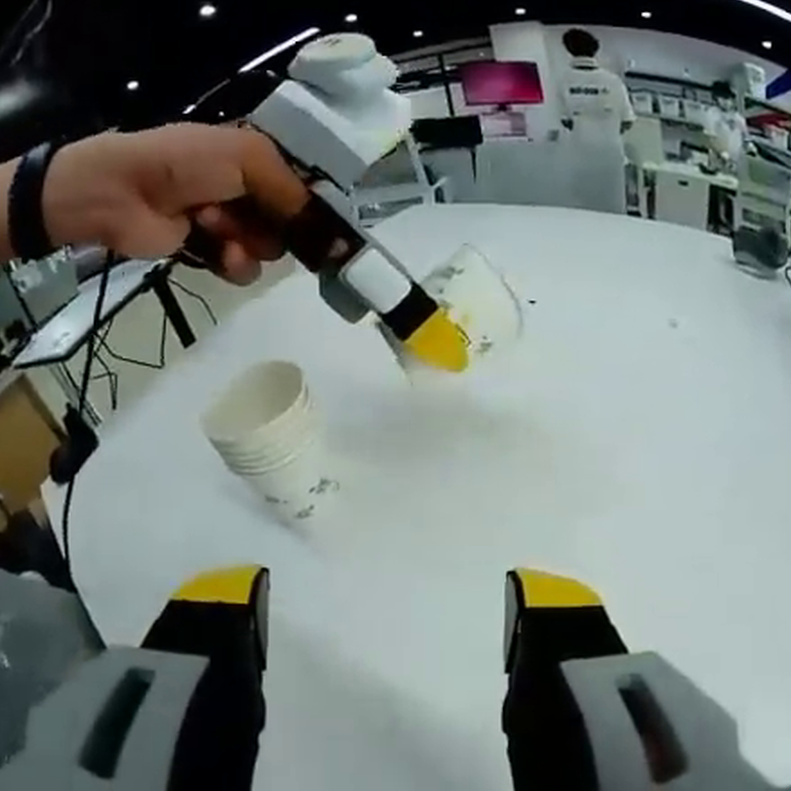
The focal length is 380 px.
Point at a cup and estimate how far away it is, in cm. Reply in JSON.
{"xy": [271, 393], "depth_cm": 25.0}
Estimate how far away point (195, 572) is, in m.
0.257
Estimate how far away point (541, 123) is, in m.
2.175
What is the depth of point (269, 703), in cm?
16.8
